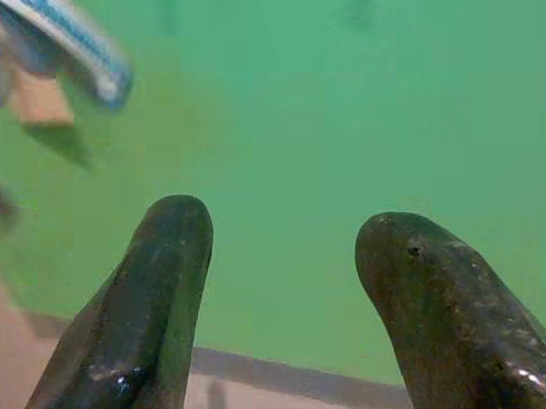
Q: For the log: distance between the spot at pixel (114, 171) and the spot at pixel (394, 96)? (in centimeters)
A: 17.4 centimeters
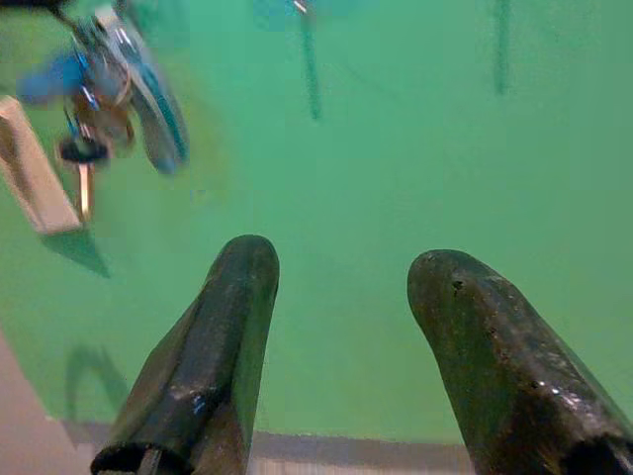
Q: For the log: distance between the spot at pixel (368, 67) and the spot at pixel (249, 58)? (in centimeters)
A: 6.4 centimeters
